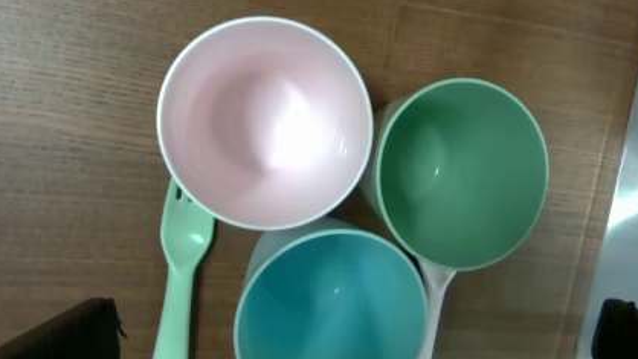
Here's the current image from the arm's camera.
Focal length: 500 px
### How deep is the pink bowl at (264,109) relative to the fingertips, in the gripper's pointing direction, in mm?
Approx. 167 mm

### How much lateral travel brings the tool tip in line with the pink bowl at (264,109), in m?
0.048 m to the left

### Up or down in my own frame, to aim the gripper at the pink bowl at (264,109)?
Down

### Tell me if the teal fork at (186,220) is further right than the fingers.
No

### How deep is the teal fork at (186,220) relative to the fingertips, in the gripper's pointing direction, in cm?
Approx. 13.5 cm

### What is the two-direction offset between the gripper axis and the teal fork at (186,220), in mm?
86 mm to the left, then 69 mm down

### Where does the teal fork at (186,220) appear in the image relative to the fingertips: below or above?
Above

